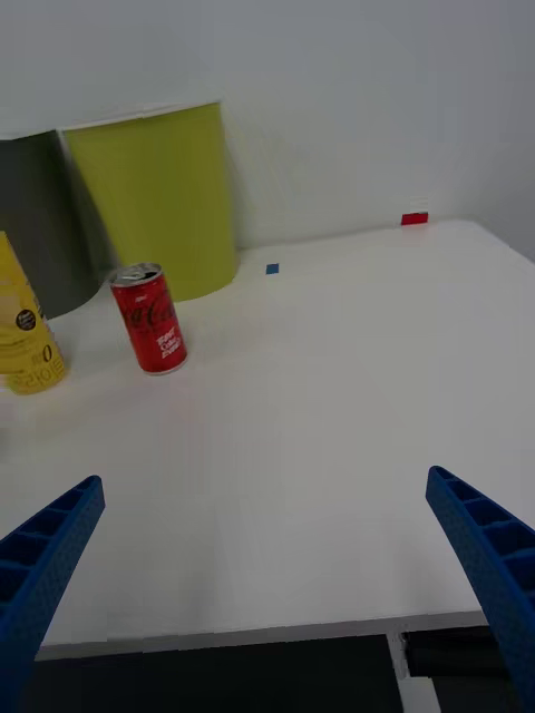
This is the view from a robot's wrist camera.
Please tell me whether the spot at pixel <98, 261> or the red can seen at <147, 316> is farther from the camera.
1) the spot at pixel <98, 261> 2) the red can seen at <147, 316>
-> 1
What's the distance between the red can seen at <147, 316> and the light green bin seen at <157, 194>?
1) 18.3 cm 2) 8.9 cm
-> 1
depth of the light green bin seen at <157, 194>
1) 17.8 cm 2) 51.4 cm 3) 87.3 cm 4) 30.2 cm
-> 2
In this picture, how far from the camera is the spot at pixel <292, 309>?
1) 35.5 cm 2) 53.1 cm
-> 2
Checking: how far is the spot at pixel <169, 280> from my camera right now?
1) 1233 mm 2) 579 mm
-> 2
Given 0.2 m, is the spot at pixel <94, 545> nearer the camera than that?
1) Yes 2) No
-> 2
